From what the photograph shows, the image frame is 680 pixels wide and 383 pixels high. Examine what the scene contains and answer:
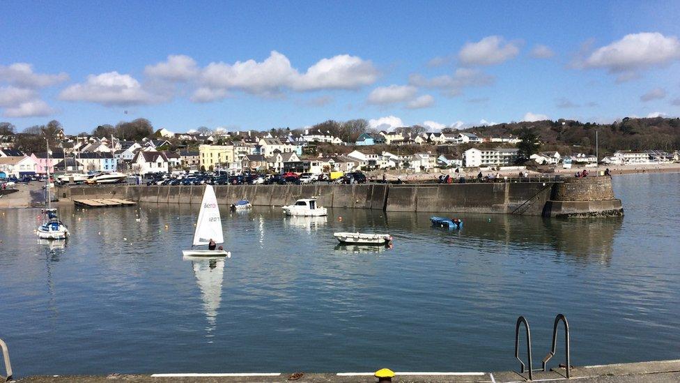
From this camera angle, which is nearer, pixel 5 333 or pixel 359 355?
pixel 359 355

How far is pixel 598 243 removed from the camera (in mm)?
41594

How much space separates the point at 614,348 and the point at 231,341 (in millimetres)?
14490

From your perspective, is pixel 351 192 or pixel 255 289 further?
pixel 351 192

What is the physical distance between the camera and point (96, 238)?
50.7 m

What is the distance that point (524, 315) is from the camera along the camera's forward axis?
23.2 metres

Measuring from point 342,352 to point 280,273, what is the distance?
1462cm

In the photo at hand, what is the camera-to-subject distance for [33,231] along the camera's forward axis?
186ft

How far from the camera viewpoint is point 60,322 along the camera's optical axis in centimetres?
2377

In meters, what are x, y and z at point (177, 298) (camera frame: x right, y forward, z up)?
(-8.67, 27.62, -5.68)

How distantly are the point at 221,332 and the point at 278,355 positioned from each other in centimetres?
382

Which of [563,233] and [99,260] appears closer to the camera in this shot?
[99,260]

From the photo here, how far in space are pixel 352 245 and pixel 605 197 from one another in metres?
31.1

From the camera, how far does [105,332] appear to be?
22094 mm

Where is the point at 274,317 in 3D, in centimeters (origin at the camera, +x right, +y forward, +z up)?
(-296, 2356, -570)

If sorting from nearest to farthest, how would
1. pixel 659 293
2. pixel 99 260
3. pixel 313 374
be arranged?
pixel 313 374
pixel 659 293
pixel 99 260

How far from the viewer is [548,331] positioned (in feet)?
68.7

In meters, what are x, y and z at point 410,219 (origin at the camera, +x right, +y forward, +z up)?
(8.26, 60.53, -3.25)

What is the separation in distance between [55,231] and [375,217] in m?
34.9

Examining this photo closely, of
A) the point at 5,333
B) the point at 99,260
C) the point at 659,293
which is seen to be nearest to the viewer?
the point at 5,333

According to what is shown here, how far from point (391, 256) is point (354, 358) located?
20.3 metres

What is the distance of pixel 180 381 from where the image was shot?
42.3 ft

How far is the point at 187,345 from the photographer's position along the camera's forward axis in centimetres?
2009
